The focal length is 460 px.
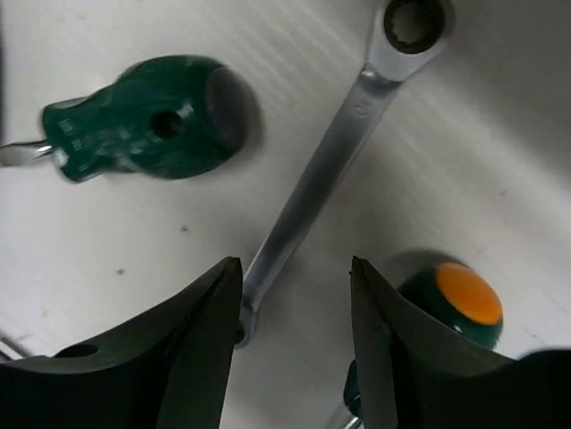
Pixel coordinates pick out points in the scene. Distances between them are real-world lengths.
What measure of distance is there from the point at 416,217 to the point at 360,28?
0.196 feet

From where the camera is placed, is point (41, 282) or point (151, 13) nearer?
point (151, 13)

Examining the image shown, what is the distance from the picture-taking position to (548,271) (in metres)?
0.143

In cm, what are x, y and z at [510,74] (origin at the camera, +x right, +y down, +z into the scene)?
(6.3, -3.9, 12.6)

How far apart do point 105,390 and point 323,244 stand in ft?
0.354

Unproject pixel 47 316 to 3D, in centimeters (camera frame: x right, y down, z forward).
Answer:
(-9.9, 4.2, 19.7)

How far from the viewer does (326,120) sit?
5.59 inches

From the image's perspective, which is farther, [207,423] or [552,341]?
[552,341]

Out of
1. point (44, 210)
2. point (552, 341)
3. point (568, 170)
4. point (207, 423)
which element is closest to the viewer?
point (207, 423)

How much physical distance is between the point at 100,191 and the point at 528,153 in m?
0.143

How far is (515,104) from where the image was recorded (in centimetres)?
12.8

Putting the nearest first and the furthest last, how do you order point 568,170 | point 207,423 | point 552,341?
point 207,423 → point 568,170 → point 552,341

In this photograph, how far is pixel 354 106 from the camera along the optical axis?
138mm

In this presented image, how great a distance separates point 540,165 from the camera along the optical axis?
0.132 m

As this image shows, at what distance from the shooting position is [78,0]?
5.76 inches

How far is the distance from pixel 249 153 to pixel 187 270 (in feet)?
0.170

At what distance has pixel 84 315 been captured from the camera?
7.57 inches

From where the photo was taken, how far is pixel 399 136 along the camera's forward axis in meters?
0.139

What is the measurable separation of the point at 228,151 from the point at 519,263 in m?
0.098

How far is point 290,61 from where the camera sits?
5.45 inches

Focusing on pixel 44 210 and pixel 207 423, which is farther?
pixel 44 210

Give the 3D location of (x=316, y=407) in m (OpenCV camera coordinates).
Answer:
(0.012, 0.077, 0.183)

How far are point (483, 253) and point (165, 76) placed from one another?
0.359 ft
